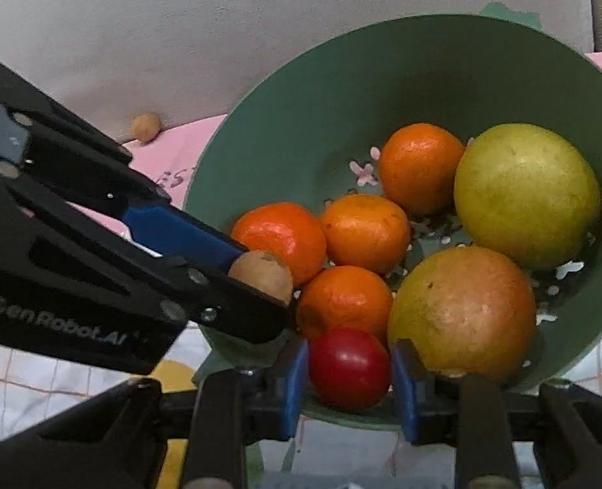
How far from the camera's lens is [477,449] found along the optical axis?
67 mm

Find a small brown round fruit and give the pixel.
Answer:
(260, 275)

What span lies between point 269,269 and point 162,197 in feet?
0.153

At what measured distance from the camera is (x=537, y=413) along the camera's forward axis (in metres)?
0.082

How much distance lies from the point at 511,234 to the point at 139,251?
0.449 ft

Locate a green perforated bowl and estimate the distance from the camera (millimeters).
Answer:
[293, 111], 244 millimeters

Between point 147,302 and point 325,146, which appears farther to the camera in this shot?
point 325,146

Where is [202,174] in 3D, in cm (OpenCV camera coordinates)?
(-4.4, -3.1, 21.3)

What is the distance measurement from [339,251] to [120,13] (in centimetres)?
30.4

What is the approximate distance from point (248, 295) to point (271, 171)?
0.108m

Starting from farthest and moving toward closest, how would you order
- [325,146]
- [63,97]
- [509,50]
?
[63,97], [325,146], [509,50]

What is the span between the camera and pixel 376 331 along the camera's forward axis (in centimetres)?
19.4

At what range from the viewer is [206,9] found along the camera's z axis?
1.133ft

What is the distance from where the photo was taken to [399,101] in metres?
0.252

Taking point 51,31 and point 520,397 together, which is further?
point 51,31

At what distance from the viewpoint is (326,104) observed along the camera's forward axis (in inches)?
9.82

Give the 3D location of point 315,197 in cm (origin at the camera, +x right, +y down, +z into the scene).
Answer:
(0.8, -2.6, 26.6)

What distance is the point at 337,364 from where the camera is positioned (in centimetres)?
13.8

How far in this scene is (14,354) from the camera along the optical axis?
0.302m

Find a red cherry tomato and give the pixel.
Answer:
(348, 368)
